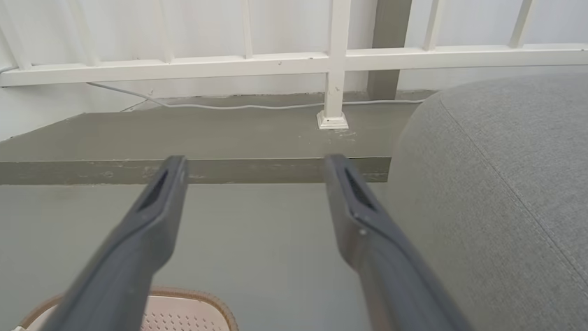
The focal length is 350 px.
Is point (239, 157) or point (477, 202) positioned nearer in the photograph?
point (477, 202)

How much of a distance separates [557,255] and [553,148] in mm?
118

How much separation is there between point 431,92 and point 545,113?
27.49 inches

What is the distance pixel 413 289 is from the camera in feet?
0.236

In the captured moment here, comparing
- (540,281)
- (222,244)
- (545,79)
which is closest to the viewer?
(540,281)

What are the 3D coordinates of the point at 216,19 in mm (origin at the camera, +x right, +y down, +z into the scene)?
(-221, -423, 945)

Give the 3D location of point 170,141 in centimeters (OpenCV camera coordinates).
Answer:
(-31.5, -6.0, 85.1)

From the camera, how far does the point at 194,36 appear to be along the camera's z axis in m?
0.970

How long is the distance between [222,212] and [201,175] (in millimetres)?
116

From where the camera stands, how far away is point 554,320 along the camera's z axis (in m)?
0.289

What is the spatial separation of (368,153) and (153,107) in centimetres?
64.4

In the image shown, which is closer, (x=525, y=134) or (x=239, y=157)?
(x=525, y=134)

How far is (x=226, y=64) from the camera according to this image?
78.2 cm

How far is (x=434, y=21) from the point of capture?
76.3 centimetres

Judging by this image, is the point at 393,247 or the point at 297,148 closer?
the point at 393,247

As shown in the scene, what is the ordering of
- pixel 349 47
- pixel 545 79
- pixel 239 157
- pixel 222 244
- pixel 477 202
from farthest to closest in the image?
pixel 349 47 → pixel 239 157 → pixel 222 244 → pixel 545 79 → pixel 477 202

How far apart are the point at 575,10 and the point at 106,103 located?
4.076ft

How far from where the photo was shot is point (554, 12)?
2.696 ft

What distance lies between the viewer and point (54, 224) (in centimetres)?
71.3

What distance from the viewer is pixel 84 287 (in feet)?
0.204

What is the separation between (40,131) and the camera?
0.894m

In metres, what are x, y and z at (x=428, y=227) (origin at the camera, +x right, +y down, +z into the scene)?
(0.162, 0.074, 0.455)

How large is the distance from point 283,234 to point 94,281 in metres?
0.659
